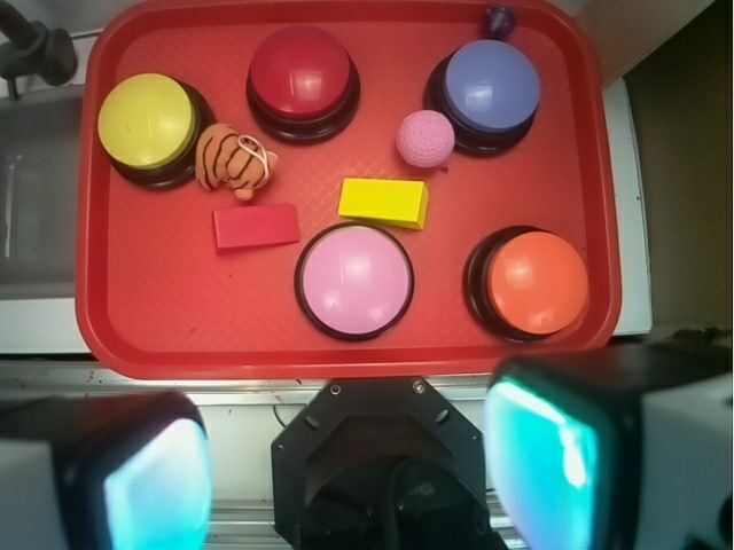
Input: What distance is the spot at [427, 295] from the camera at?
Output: about 30.0 centimeters
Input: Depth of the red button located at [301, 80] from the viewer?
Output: about 27.2 centimeters
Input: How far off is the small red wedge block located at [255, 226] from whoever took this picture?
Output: about 29.2 centimeters
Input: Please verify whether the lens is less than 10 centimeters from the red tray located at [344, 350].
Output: no
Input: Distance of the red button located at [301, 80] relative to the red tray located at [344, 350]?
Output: about 20.4 centimeters
